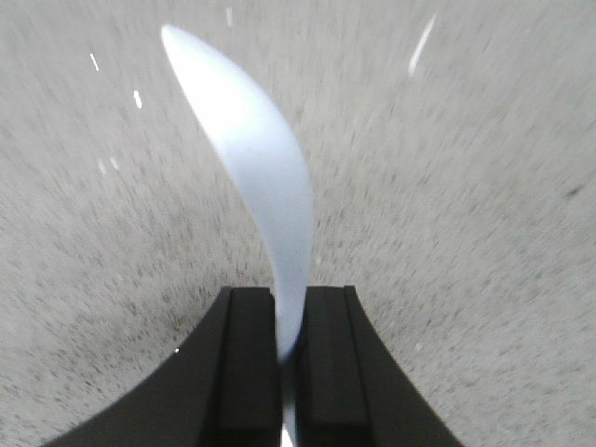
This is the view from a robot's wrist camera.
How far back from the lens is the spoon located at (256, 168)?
~9.9 cm.

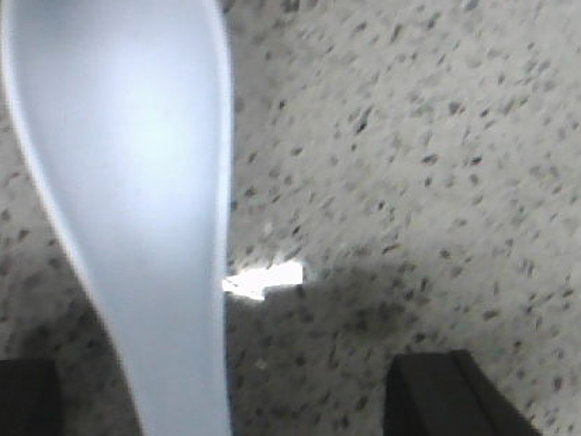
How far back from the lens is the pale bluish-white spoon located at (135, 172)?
~11.6 cm.

